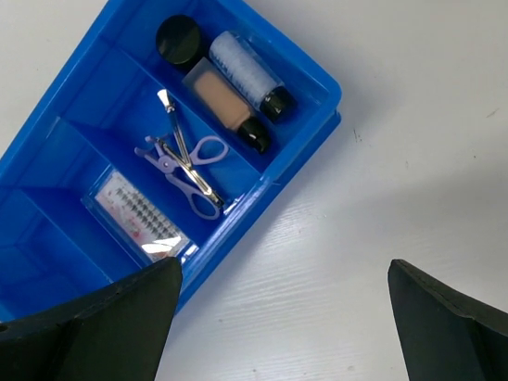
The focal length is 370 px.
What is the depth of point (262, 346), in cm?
37.1
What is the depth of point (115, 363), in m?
0.098
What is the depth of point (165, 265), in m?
0.135
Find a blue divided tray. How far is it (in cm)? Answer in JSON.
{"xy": [57, 252], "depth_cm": 40.2}
